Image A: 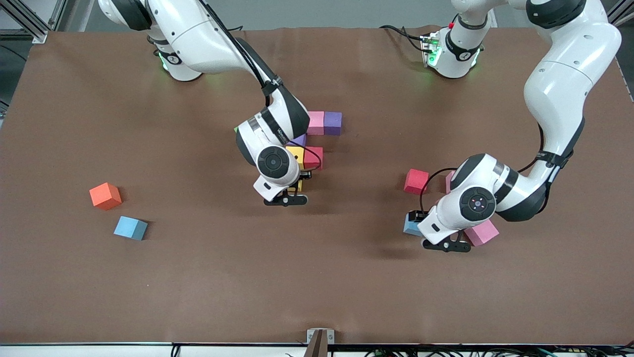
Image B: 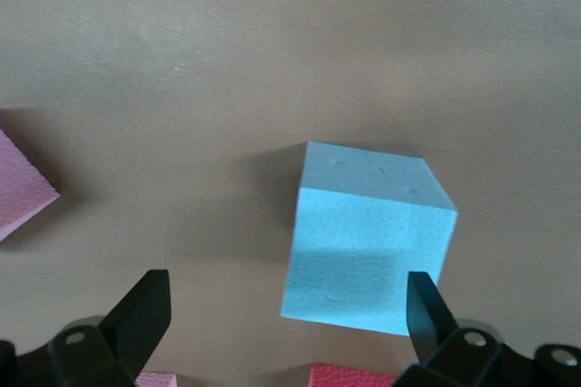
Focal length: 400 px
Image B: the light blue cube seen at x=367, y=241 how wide Around 5.9 centimetres across.
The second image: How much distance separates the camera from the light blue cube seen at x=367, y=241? 15.3 centimetres, roughly.
